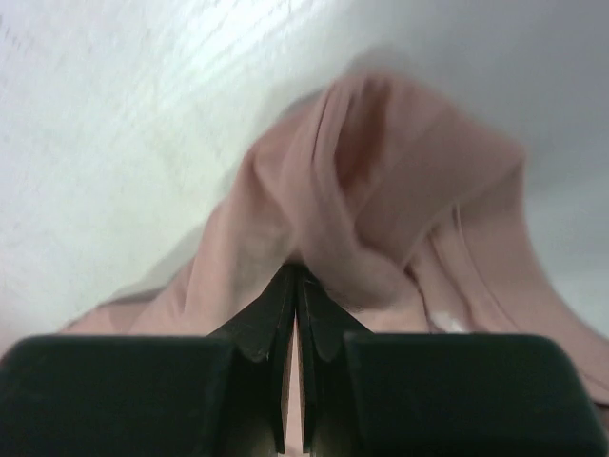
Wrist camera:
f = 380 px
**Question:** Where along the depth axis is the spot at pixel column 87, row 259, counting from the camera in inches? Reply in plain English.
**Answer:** Roughly 8.1in.

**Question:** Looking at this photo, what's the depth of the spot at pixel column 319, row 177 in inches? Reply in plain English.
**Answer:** Roughly 4.5in.

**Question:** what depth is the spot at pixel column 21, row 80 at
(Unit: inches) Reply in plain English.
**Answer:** I'd say 5.1in.

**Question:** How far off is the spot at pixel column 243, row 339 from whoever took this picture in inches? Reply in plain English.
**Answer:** Maybe 3.0in.

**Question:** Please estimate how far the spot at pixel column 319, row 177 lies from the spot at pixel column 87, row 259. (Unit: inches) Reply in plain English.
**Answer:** approx 6.1in

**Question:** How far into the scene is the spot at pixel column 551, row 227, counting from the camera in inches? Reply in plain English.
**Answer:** It's about 4.6in away.

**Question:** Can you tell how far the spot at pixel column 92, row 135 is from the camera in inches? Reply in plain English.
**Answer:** 5.5in or so.

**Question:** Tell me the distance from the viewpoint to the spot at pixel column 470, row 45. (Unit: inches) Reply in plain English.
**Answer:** I'd estimate 3.5in.

